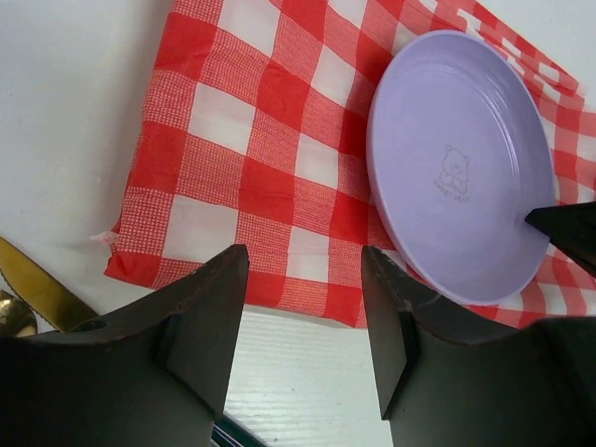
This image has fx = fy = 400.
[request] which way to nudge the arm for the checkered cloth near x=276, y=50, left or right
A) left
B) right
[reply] A)
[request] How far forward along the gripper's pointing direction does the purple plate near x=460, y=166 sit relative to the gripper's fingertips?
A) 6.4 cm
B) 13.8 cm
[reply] B)
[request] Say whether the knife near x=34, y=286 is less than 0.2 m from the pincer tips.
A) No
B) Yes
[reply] B)
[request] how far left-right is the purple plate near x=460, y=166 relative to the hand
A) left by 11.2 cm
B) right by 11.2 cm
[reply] B)
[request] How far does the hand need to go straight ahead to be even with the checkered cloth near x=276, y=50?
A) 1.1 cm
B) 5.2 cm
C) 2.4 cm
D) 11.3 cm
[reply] D)
